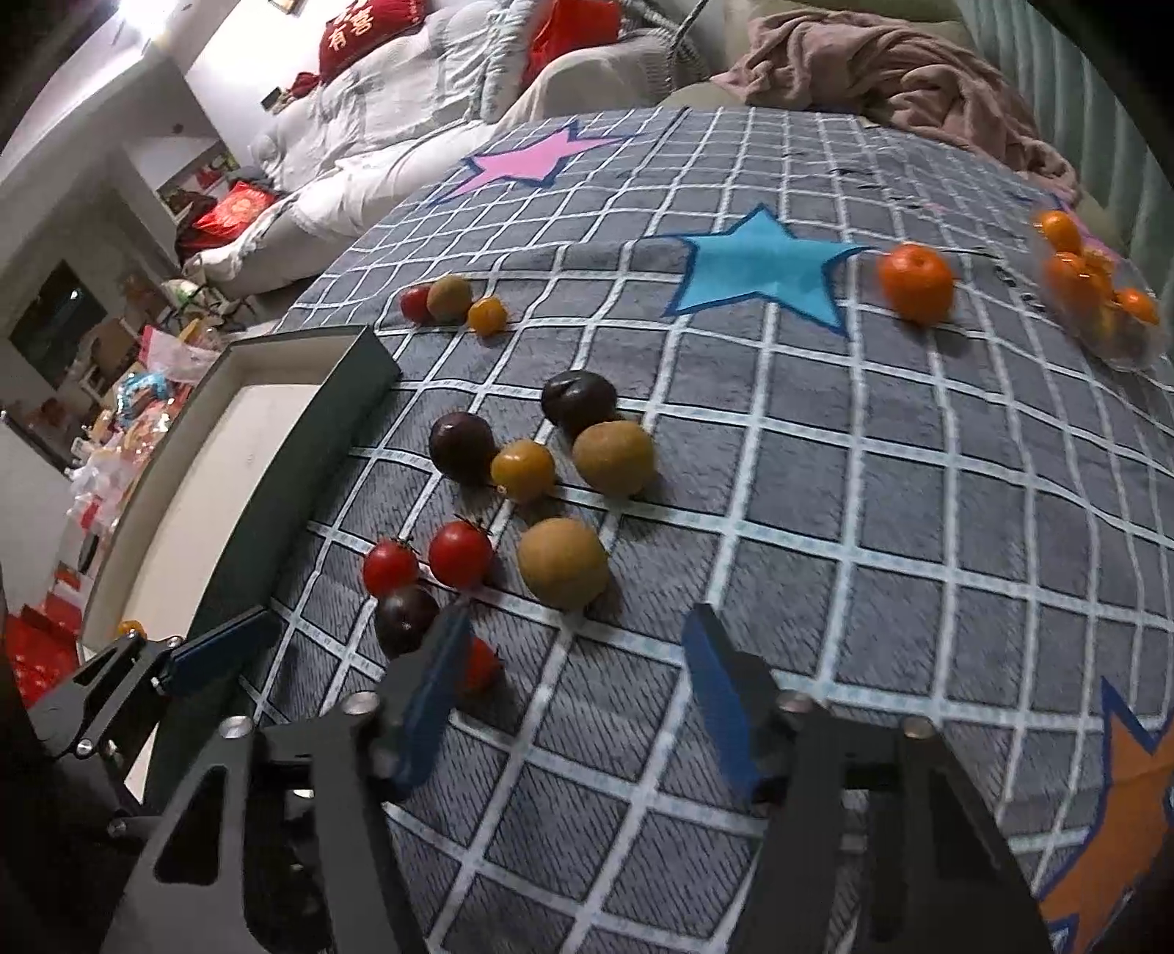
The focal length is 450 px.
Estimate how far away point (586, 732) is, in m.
0.119
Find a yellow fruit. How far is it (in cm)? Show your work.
Position in the image: (523, 465)
Opposite edges: (502, 492), (546, 448)
Span in the image = √((546 - 502)² + (492 - 448)²) = 62 px
True span ≈ 2.1 cm
Depth = focal length × true span / span in the image = 450 × 2.1 / 62 = 15.2 cm
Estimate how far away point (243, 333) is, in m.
2.028
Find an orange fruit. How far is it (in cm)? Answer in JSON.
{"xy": [915, 276], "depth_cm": 13.6}
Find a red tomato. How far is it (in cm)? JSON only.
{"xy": [389, 568], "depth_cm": 14.5}
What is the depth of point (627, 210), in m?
0.254
